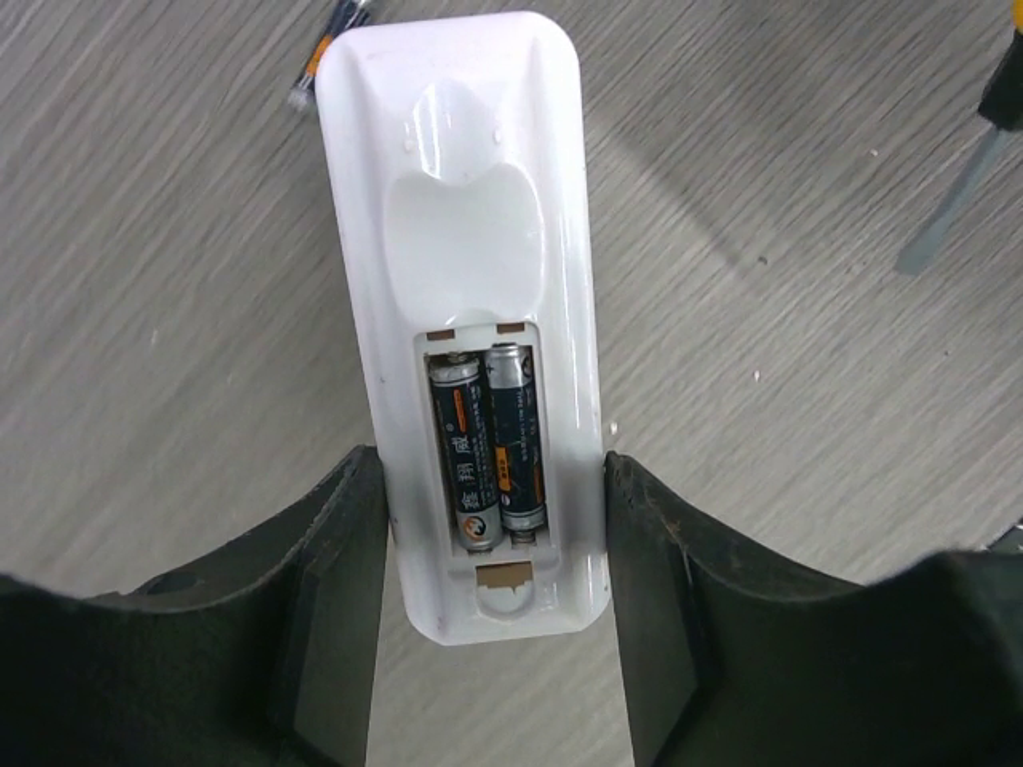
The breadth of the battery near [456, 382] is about 1.1 cm.
